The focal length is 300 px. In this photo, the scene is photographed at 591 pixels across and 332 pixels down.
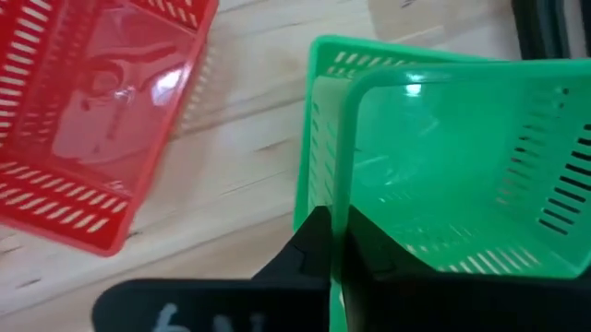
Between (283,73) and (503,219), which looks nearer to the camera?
(503,219)

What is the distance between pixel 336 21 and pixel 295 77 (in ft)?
0.172

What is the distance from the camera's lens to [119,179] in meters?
0.209

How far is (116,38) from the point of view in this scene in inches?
7.89

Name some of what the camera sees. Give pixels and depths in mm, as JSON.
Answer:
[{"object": "green basket", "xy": [453, 175], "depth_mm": 175}]

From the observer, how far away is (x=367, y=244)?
7.3 centimetres

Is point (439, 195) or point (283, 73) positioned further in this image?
point (283, 73)

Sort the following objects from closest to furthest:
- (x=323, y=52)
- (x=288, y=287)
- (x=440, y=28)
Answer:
(x=288, y=287), (x=323, y=52), (x=440, y=28)

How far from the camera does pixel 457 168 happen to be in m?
0.173

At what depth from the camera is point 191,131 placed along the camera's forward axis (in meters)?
0.216

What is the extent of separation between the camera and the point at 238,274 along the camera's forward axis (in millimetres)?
233

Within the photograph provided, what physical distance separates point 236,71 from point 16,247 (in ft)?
0.652

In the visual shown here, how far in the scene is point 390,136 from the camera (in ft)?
0.526

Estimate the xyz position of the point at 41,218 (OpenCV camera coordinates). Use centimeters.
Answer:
(-14.3, 2.9, 16.5)

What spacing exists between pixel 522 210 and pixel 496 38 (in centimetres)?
15.6

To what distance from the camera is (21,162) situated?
0.638 ft

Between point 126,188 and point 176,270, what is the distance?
2.84 inches

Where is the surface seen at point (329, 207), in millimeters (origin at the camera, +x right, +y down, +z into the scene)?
(11, 13, 98)
